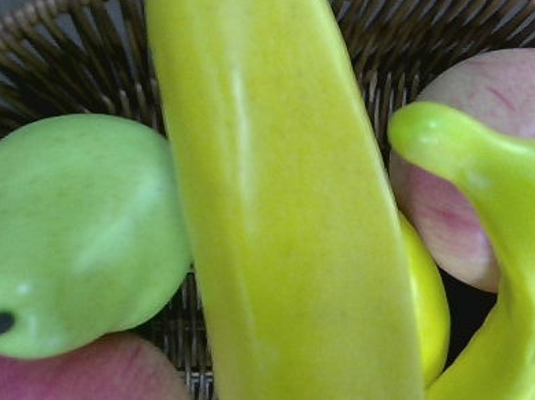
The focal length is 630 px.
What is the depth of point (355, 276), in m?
0.11
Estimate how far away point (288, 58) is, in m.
0.11
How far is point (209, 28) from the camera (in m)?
0.11
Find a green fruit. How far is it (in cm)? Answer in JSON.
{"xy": [28, 251], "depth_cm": 16.0}
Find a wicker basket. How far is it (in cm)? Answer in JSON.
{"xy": [66, 52], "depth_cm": 20.1}
